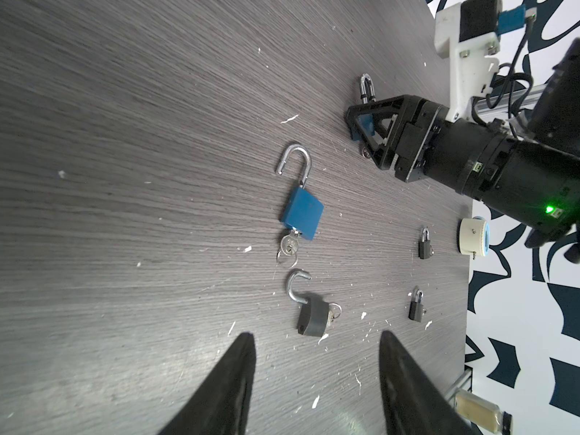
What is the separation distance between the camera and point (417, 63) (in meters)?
0.399

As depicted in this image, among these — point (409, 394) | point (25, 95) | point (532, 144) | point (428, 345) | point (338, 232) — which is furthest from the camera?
point (428, 345)

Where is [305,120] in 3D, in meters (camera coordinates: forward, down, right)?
(0.238, -0.091, 0.017)

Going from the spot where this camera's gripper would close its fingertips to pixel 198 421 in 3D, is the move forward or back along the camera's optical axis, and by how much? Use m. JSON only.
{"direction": "back", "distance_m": 0.040}

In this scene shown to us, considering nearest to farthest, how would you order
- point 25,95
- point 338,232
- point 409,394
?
point 409,394
point 25,95
point 338,232

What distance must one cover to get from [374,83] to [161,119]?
0.890ft

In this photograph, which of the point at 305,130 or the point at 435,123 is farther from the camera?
the point at 305,130

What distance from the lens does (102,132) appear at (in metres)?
0.145

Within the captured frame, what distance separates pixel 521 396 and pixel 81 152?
3.082 ft

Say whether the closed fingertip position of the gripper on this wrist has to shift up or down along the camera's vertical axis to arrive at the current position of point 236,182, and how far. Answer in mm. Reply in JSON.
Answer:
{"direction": "up", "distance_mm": 73}

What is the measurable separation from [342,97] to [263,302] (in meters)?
0.223

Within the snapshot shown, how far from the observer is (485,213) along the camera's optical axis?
2.211 feet

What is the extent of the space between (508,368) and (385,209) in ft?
2.086

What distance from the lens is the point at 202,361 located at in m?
0.185

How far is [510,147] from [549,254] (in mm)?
641

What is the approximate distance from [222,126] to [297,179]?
8.1 cm

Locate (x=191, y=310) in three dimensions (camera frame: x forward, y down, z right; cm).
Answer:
(17.9, 5.9, -6.7)

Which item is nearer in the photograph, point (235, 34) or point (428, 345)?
point (235, 34)

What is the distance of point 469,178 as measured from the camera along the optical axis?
0.192 meters

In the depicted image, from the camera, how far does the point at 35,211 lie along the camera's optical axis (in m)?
0.131

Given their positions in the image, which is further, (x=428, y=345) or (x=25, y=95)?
(x=428, y=345)

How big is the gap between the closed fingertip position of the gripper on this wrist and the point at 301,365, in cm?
17.4

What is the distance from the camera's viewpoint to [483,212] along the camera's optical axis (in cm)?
67.8

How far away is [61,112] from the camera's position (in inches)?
5.29

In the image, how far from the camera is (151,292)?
0.536 ft

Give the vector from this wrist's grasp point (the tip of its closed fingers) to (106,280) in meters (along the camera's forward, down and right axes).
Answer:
(0.054, -0.014, -0.111)

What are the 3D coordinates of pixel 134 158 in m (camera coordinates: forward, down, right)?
(0.154, -0.033, -0.092)
